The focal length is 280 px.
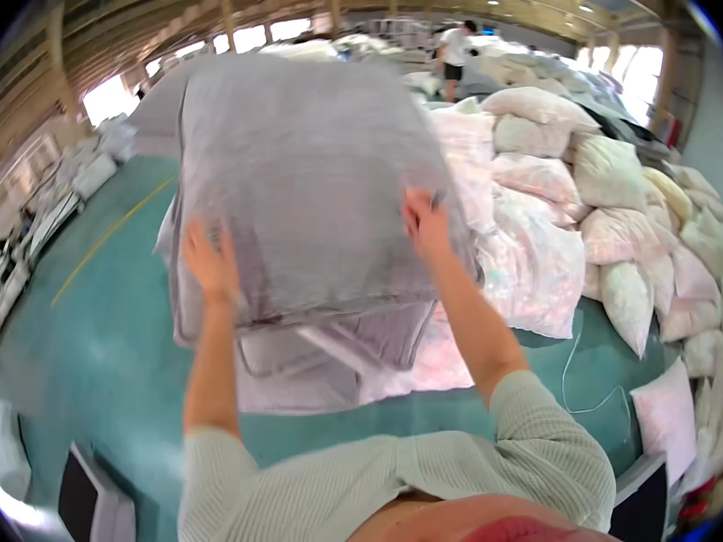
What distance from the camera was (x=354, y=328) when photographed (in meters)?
0.855

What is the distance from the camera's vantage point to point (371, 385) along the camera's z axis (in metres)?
1.397

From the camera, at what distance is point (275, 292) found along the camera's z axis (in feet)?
1.716

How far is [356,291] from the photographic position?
0.579 meters

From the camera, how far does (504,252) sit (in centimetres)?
137.0

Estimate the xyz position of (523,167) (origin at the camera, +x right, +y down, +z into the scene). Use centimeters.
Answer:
(112.4, -73.5, 161.2)

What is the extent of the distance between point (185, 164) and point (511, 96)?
7.850 feet

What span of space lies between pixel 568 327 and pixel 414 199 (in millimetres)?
1699

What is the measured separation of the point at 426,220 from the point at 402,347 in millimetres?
573

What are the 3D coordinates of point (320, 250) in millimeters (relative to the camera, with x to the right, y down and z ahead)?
(-76, -37, 507)

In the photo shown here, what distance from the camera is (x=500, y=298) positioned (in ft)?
4.544

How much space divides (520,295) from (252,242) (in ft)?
4.693

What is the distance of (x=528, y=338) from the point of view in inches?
61.66

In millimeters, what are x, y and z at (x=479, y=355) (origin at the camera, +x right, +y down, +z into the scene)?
(168, 118, 357)

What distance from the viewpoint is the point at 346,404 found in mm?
1180

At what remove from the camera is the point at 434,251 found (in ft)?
1.374
